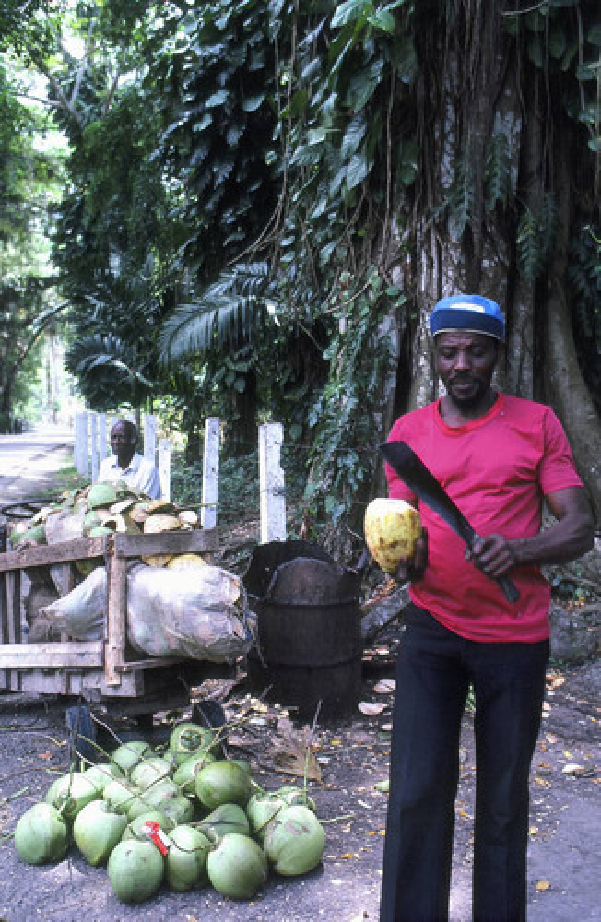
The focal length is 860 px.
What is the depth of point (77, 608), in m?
3.787
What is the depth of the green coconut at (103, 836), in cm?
308.0
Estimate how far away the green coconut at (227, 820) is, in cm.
310.0
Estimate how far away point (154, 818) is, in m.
3.047
